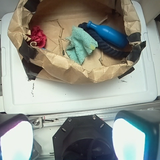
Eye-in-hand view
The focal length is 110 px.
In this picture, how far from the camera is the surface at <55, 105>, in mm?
283

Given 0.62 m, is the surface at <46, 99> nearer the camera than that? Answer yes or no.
Yes.

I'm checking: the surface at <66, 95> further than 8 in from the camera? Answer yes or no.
Yes.

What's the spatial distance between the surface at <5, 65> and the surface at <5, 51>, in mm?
42

